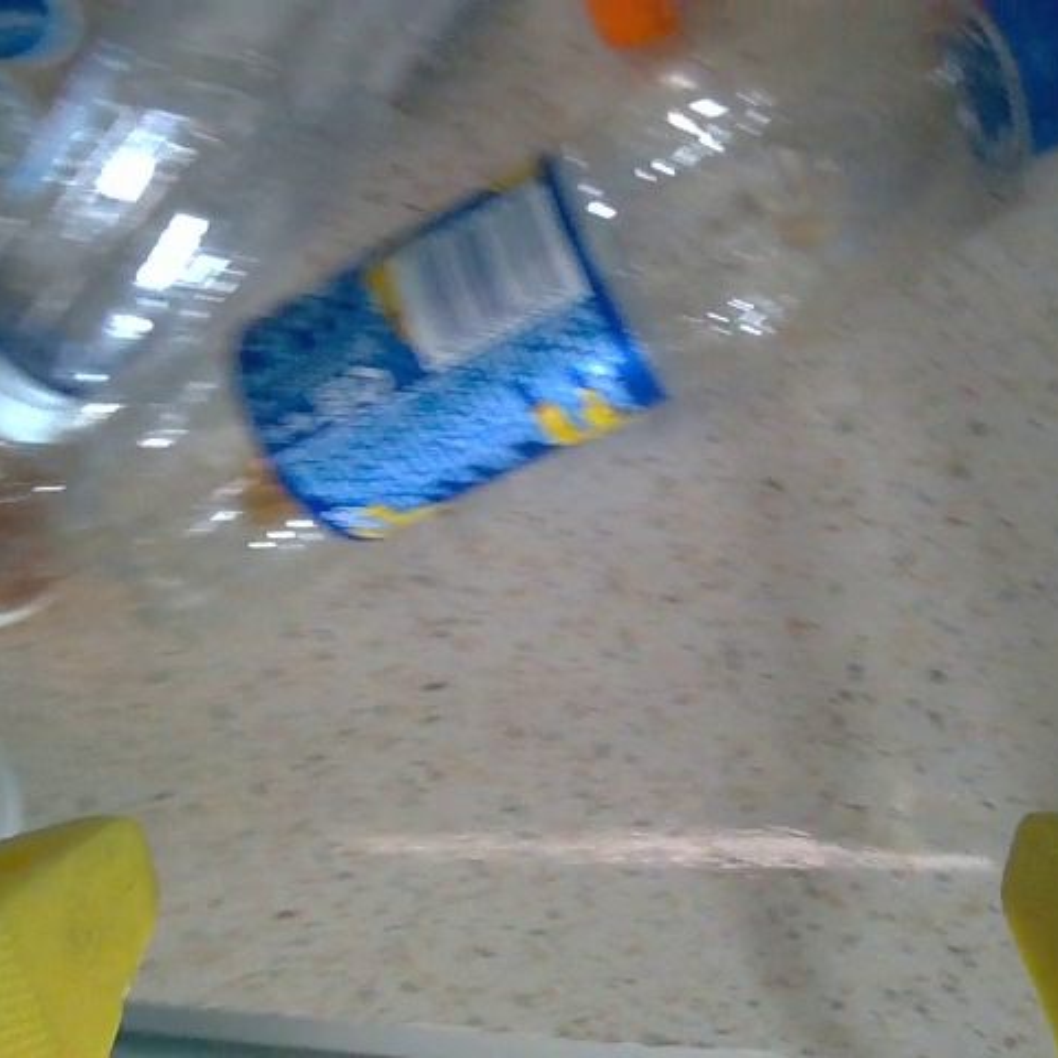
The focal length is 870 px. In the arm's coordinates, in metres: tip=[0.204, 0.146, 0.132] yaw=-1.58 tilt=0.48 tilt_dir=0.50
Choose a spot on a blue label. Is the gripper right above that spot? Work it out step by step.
Blue label: pixel (439, 366)
Where the gripper would land: (696, 654)
Offset right in the picture ~ -0.042 m
Offset up in the picture ~ 0.064 m
Picture right, in the arm's axes = (cos(yaw), sin(yaw)) = (cos(-1.58), sin(-1.58)) = (-0.009, -1.000)
Picture up, in the arm's axes = (-sin(yaw), cos(yaw)) = (1.000, -0.009)
Move = offset right * picture right + offset up * picture up = -0.042 * (-0.009, -1.000) + 0.064 * (1.000, -0.009) = (0.064, 0.041) m
New position = tip + move = (0.204, 0.146) + (0.064, 0.041) = (0.268, 0.187) m
Length of the move = sqrt(0.064**2 + 0.041**2) = 0.076 m
Lined up (within 0.02 m)? 0.076 >= 0.02, so no
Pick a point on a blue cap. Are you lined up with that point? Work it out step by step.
Blue cap: pixel (1045, 65)
Where the gripper would land: (696, 654)
Offset right in the picture ~ 0.066 m
Offset up in the picture ~ 0.113 m
Picture right, in the arm's axes = (cos(yaw), sin(yaw)) = (cos(-1.58), sin(-1.58)) = (-0.009, -1.000)
Picture up, in the arm's axes = (-sin(yaw), cos(yaw)) = (1.000, -0.009)
Move = offset right * picture right + offset up * picture up = 0.066 * (-0.009, -1.000) + 0.113 * (1.000, -0.009) = (0.112, -0.067) m
New position = tip + move = (0.204, 0.146) + (0.112, -0.067) = (0.316, 0.079) m
Length of the move = sqrt(0.112**2 + (-0.067)**2) = 0.131 m
Lined up (within 0.02 m)? 0.131 >= 0.02, so no
